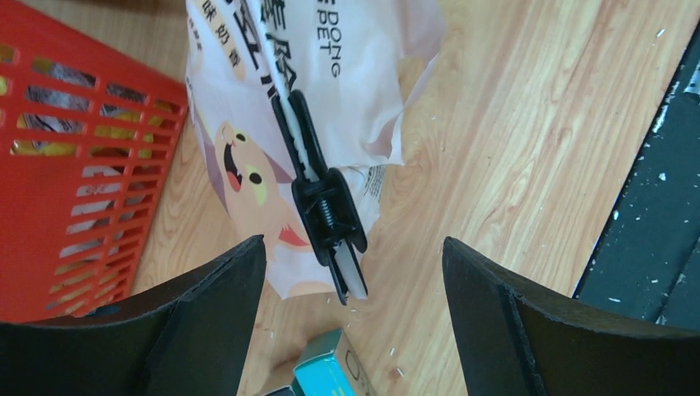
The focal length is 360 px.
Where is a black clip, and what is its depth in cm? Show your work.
Location: (324, 201)
Opposite edges: (297, 205), (347, 186)
Size in the image = sqrt((347 - 297)^2 + (205 - 186)^2) = 53 px
Physical size ≈ 2.3 cm
Depth = focal length * physical size / size in the image = 360 * 2.3 / 53 = 15.6 cm
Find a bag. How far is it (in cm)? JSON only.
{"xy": [341, 41], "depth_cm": 18.5}
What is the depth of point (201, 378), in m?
0.088
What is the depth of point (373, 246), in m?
0.324
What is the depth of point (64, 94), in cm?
20.2
